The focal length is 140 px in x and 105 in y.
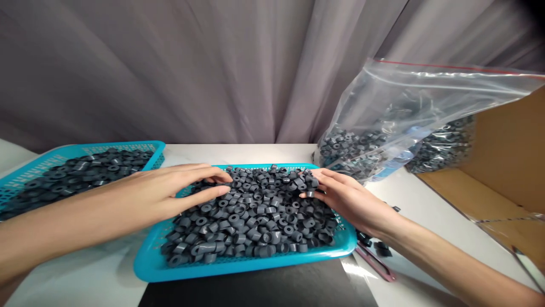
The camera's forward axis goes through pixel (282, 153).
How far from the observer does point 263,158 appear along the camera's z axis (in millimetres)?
406

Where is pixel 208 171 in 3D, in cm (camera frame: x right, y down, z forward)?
(-9.4, 3.0, 17.2)

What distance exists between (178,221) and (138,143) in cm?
29.9

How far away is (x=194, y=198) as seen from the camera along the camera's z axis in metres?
0.150

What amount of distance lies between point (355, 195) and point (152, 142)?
1.535 feet

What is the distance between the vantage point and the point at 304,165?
307 millimetres

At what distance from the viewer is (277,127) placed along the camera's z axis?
409mm

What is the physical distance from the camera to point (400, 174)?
0.408 m

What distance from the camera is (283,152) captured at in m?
0.427

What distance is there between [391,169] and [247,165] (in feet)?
1.089

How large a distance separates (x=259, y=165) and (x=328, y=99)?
309 millimetres

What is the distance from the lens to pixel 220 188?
179 millimetres

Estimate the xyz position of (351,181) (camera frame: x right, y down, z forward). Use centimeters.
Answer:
(10.3, 5.5, 20.3)

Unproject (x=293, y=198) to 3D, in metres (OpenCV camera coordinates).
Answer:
(0.020, 0.111, 0.252)

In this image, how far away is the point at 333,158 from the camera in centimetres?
29.0

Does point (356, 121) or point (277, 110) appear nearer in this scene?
point (277, 110)

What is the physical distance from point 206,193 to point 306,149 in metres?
0.326

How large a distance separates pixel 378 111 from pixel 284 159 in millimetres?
324

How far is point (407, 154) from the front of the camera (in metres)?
0.305
